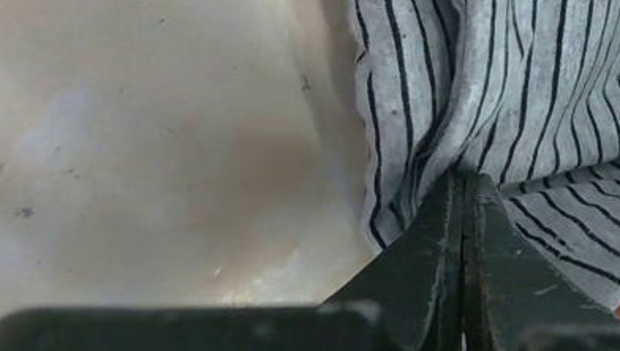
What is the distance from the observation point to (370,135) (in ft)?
0.441

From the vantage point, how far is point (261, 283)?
14.1 centimetres

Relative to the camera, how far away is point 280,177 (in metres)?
0.133

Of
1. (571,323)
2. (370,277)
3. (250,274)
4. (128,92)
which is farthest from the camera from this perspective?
(250,274)

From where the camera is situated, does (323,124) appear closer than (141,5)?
No

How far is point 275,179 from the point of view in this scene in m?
0.133

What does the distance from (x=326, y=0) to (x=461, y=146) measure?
4.1 cm

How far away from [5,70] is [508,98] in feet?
0.303

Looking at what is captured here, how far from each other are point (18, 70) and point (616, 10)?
0.122 metres

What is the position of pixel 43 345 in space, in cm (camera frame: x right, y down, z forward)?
(-1.3, 0.8, 4.0)

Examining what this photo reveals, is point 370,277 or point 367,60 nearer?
point 370,277

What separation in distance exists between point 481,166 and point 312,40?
49mm

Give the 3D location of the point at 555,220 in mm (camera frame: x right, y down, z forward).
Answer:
(54, 10, 146)

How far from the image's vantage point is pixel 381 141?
5.26 inches

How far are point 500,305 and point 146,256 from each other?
0.223 feet

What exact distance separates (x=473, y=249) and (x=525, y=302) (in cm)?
2.8

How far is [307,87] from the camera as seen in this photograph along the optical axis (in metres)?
0.128

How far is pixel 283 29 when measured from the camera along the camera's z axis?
4.79 inches

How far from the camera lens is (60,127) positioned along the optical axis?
11.2 cm

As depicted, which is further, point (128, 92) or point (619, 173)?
point (619, 173)

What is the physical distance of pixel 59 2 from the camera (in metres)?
0.105

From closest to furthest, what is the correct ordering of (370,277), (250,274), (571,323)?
(571,323), (370,277), (250,274)

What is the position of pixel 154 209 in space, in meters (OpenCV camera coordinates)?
(-0.025, 0.005, 0.124)
